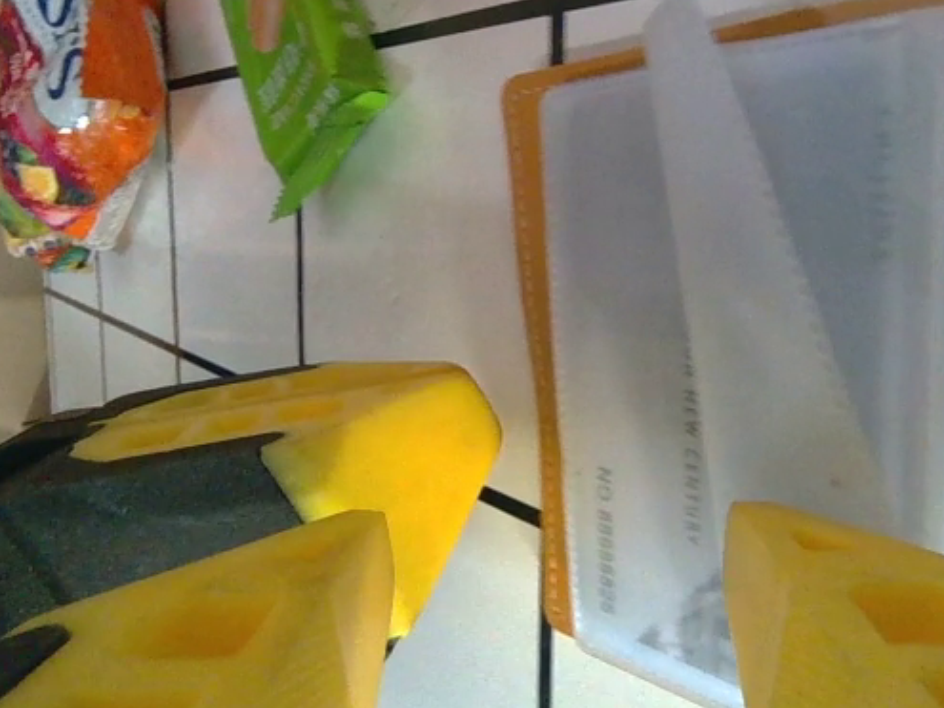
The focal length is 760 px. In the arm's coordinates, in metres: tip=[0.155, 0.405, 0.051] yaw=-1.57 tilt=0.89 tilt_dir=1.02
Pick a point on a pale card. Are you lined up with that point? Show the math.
Pale card: at (637, 434)
Where the gripper would land if lowered vertically: (681, 495)
Error right in the image ~ -0.008 m
Error up in the image ~ 0.008 m
Image right, in the arm's axes = (cos(yaw), sin(yaw)) = (cos(-1.57), sin(-1.57)) = (0.001, -1.000)
Image up, in the arm's axes = (-sin(yaw), cos(yaw)) = (1.000, 0.001)
Move = error right * image right + error up * image up = -0.008 * (0.001, -1.000) + 0.008 * (1.000, 0.001) = (0.008, 0.008) m
New position = tip + move = (0.155, 0.405) + (0.008, 0.008) = (0.163, 0.413) m
Distance to move = sqrt(0.008**2 + 0.008**2) = 0.011 m
Lined up (within 0.02 m)? 0.011 < 0.02, so yes
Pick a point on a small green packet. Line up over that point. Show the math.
Small green packet: at (300, 71)
Where the gripper would land if lowered vertically: (681, 495)
Error right in the image ~ -0.100 m
Error up in the image ~ 0.078 m
Image right, in the arm's axes = (cos(yaw), sin(yaw)) = (cos(-1.57), sin(-1.57)) = (0.001, -1.000)
Image up, in the arm's axes = (-sin(yaw), cos(yaw)) = (1.000, 0.001)
Move = error right * image right + error up * image up = -0.100 * (0.001, -1.000) + 0.078 * (1.000, 0.001) = (0.078, 0.100) m
New position = tip + move = (0.155, 0.405) + (0.078, 0.100) = (0.233, 0.505) m
Distance to move = sqrt(0.078**2 + 0.100**2) = 0.127 m
Lined up before moving (within 0.02 m)? 0.127 >= 0.02, so no
